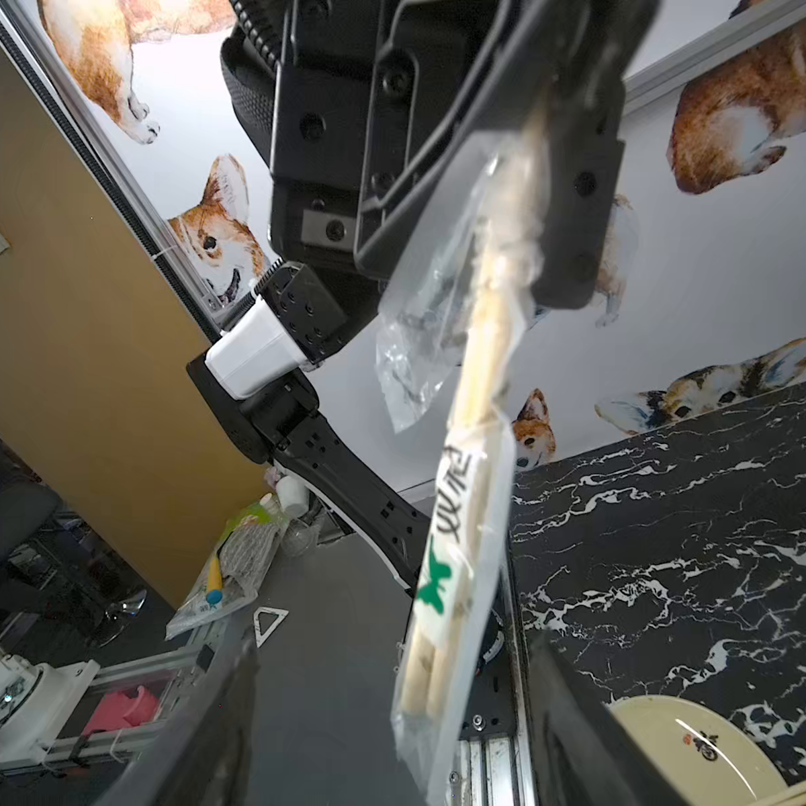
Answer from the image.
Up/down (gripper camera) from the gripper axis to the cream plate at (700, 751) ... down
forward TCP travel left to the cream plate at (700, 751) (inches) ... 5.9
end effector lateral offset to the cream plate at (700, 751) (inches) ... right: 9.8
